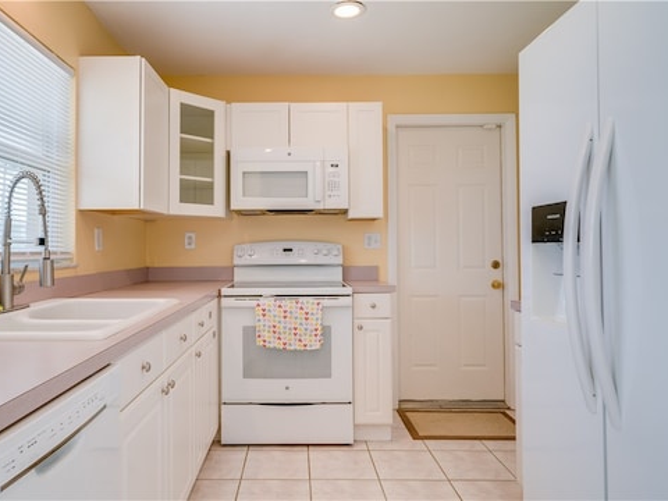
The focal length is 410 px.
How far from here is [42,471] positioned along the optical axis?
66 centimetres

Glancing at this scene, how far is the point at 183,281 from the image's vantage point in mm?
2787

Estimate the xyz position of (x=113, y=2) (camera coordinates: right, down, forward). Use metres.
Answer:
(-1.12, -1.26, 1.98)

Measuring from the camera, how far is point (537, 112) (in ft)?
4.66

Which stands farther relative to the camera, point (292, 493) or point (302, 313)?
point (302, 313)

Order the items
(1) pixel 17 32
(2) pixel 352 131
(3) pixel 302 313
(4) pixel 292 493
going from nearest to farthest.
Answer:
1. (1) pixel 17 32
2. (4) pixel 292 493
3. (3) pixel 302 313
4. (2) pixel 352 131

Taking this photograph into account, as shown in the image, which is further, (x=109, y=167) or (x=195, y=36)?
(x=195, y=36)

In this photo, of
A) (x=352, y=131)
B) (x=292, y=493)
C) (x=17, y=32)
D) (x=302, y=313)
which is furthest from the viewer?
(x=352, y=131)

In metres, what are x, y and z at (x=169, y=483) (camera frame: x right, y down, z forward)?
(-0.59, 0.83, 1.40)

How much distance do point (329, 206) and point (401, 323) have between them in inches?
42.6

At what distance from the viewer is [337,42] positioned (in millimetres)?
2491

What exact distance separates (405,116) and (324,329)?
5.45ft

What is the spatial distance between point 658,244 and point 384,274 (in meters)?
2.05

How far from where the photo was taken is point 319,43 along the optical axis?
250cm

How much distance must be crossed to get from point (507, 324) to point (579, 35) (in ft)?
7.42

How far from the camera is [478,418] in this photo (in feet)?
9.32

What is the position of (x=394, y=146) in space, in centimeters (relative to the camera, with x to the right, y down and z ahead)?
(42, -75, 300)

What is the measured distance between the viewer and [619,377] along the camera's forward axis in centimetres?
105

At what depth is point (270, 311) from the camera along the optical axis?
2.22 meters

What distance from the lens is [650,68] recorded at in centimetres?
99

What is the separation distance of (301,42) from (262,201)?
984 mm

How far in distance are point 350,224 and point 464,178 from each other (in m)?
0.92

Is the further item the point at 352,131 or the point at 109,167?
the point at 352,131
